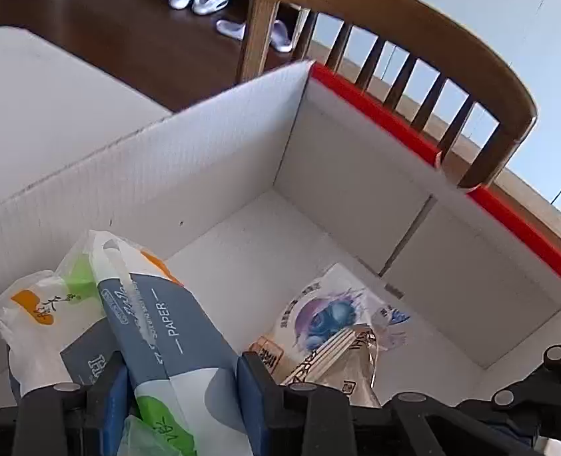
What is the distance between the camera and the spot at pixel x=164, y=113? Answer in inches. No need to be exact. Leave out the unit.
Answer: 15
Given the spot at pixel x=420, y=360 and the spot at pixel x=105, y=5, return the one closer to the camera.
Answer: spot at pixel x=420, y=360
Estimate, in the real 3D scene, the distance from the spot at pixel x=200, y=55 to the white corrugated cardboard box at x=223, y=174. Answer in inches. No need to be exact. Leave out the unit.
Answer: 68
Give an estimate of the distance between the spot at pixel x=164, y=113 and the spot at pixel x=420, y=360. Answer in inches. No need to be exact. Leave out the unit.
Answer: 11
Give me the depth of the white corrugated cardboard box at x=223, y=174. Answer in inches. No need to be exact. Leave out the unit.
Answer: 11
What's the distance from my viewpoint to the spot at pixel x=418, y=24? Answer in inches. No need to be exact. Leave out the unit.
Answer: 26
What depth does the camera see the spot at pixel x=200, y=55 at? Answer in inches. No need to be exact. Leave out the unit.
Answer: 73
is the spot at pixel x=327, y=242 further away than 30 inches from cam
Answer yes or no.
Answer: no
